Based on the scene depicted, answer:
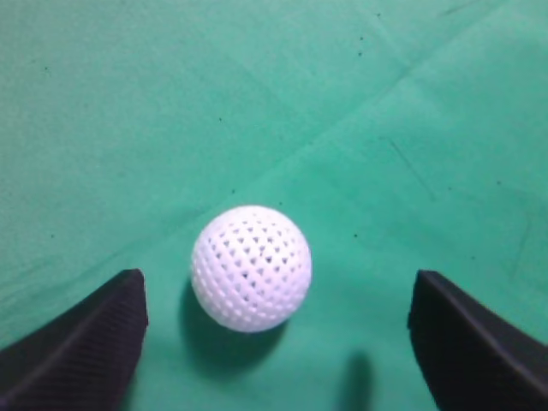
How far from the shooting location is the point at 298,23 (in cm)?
16.8

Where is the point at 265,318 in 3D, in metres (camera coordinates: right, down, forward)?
(-0.003, 0.037, 0.124)

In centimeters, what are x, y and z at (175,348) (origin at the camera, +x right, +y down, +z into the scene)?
(-3.7, 5.8, 15.7)

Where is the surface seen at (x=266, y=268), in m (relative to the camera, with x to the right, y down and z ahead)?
(-0.002, 0.022, 0.122)

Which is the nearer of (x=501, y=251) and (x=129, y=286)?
(x=129, y=286)

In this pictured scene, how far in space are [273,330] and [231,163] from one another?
6.5cm

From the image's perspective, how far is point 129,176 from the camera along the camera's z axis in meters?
0.161

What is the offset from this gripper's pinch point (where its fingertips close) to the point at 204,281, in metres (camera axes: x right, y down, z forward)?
(-0.023, -0.005, 0.004)

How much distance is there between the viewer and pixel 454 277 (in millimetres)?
163

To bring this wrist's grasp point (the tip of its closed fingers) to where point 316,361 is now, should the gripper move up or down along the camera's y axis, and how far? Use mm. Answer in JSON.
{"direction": "down", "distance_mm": 32}

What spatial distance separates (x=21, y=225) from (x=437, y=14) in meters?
0.181

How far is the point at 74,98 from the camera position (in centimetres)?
16.2

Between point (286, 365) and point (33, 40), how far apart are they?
15.7cm

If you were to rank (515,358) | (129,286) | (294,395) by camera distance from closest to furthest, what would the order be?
(515,358) → (129,286) → (294,395)

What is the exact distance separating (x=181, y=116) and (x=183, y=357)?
91mm

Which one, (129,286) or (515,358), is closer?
(515,358)

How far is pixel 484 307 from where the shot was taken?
0.323ft

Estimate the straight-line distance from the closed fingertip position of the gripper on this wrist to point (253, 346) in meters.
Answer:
0.047

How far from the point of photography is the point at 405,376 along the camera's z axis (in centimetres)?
15.9

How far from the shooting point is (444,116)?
16.8cm

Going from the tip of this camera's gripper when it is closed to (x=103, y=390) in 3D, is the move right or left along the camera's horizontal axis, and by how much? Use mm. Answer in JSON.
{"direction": "left", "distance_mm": 41}

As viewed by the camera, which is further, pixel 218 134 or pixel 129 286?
pixel 218 134

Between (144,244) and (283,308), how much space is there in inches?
2.48

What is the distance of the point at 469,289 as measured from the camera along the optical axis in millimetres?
163

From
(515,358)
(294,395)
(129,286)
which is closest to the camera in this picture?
(515,358)

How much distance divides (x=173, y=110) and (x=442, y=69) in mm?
107

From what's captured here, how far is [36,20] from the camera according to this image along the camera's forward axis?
164mm
